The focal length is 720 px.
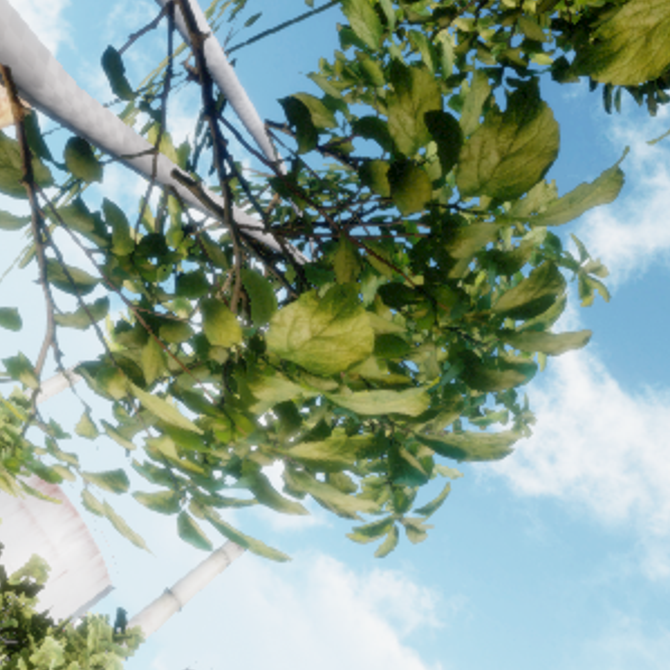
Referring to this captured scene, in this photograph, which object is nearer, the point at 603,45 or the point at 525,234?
the point at 603,45

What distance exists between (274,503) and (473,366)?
2.34 ft

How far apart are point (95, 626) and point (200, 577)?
3210 cm

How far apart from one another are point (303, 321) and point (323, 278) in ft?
2.25

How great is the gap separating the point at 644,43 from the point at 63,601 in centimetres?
6136

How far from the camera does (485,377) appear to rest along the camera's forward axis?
208 cm

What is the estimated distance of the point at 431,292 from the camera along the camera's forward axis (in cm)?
193

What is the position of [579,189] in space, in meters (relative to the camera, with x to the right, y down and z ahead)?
(0.58, -0.35, 1.68)

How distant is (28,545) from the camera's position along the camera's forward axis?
5384 centimetres

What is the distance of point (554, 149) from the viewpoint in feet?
5.35

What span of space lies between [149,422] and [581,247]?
2.10 meters

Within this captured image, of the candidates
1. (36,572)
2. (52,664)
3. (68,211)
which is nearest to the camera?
(68,211)

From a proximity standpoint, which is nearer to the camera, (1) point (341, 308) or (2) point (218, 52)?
(1) point (341, 308)

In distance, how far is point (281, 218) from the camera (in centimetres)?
392

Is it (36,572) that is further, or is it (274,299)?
(36,572)

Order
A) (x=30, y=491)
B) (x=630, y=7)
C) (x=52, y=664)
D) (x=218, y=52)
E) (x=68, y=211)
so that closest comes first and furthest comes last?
(x=630, y=7) → (x=218, y=52) → (x=68, y=211) → (x=30, y=491) → (x=52, y=664)

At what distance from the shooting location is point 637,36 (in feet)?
4.62

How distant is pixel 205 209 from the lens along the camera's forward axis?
2331 millimetres

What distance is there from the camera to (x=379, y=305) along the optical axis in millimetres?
2458

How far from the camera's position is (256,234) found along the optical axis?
8.51ft

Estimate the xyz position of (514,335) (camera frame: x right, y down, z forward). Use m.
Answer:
(0.49, -0.01, 1.97)

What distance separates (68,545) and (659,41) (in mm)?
59902

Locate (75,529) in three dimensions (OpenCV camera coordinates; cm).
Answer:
(-1974, 1442, 5578)
